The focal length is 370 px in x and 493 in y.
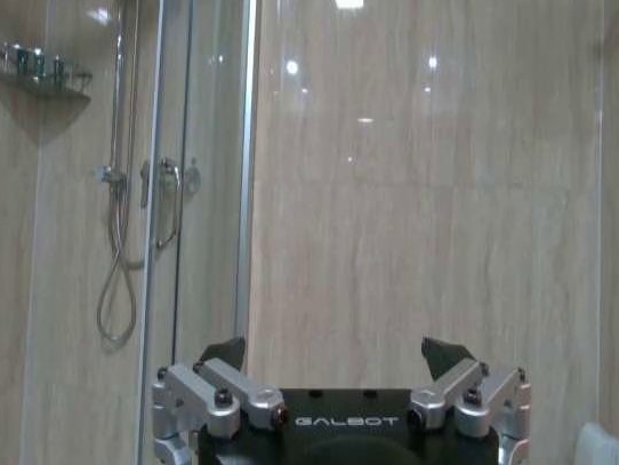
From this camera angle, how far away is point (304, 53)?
1267mm

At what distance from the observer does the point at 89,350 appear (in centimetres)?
137.8

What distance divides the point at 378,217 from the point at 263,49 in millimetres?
594

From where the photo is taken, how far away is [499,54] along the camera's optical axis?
3.781 feet

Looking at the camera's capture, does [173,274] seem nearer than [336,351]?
Yes

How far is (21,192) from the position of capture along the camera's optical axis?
1391mm

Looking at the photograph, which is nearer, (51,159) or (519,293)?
(519,293)

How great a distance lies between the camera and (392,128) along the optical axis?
1.21 metres

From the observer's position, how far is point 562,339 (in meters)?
1.09

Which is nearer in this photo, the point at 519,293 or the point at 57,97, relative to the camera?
the point at 519,293

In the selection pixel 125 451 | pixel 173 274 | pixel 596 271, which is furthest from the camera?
pixel 125 451

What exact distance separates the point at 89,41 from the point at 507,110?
4.976 feet

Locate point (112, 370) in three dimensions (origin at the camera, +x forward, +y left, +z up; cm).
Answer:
(135.7, 71.1, -37.4)

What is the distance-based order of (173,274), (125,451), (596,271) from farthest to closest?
(125,451), (596,271), (173,274)

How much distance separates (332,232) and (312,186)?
0.14 m

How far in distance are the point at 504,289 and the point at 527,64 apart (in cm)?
53.1

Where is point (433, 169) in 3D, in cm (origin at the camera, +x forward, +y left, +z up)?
(118.1, -39.9, 15.2)

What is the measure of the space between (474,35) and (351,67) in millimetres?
398

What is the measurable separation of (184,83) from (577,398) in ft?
4.20

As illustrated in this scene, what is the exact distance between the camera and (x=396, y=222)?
119.7cm

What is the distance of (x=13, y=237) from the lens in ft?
4.47

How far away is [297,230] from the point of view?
1.25m

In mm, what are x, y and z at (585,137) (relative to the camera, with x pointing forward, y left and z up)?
(1099, -836, 215)
